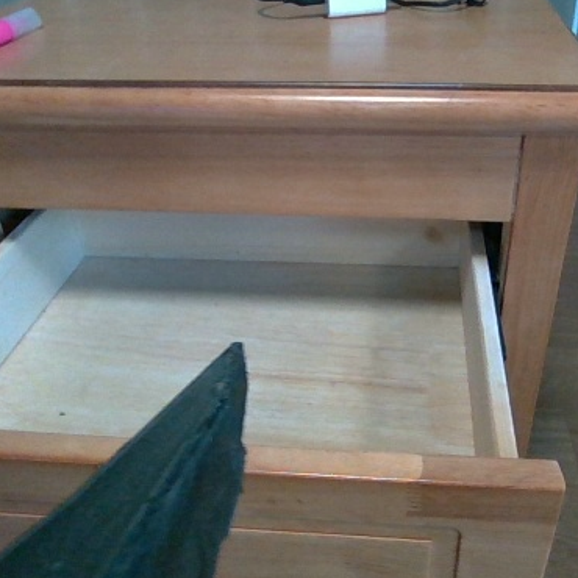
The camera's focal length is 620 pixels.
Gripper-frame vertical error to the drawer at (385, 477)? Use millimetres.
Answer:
down by 142 millimetres
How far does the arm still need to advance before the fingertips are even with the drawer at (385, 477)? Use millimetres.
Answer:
about 85 millimetres
